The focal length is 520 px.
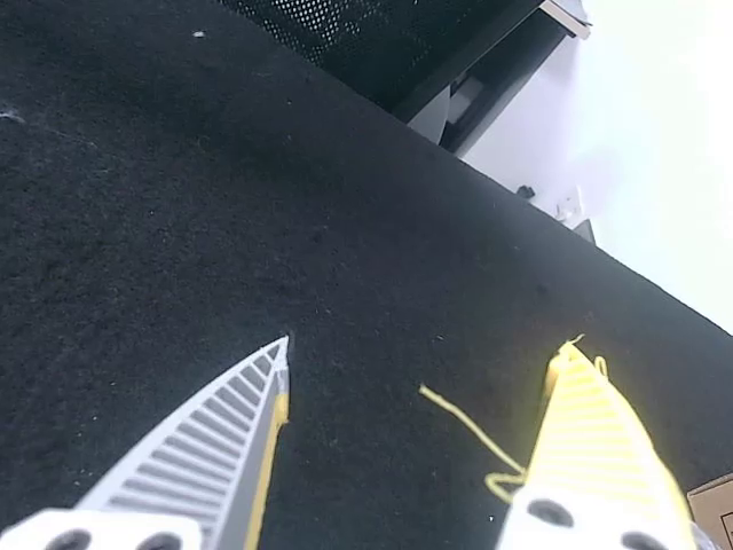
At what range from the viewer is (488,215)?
0.39m

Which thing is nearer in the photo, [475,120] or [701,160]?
[701,160]

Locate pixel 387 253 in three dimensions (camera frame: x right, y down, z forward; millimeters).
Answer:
(20, -9, 301)

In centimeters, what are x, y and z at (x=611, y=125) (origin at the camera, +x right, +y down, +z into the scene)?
(77.2, -42.8, 155.8)

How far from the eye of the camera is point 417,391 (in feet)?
0.82

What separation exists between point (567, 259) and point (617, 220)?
1042 millimetres

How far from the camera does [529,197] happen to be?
1.81 meters

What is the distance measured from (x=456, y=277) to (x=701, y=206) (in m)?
1.01

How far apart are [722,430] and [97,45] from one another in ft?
1.56

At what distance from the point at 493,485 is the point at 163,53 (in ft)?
0.97

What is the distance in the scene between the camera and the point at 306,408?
213 millimetres

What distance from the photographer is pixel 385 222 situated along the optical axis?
0.32m

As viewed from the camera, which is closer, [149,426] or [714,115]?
[149,426]

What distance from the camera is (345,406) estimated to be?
223mm

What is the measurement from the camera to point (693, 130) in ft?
3.96

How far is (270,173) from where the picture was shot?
0.29 metres

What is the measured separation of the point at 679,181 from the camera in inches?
46.17

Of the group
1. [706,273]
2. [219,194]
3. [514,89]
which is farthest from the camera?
[514,89]

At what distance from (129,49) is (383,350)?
220mm

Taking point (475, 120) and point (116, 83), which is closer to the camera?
point (116, 83)

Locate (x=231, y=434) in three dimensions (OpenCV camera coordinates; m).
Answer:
(-0.023, 0.031, 0.098)

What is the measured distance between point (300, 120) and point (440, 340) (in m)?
0.17

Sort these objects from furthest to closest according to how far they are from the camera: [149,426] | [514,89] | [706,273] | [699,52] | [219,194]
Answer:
1. [514,89]
2. [699,52]
3. [706,273]
4. [219,194]
5. [149,426]
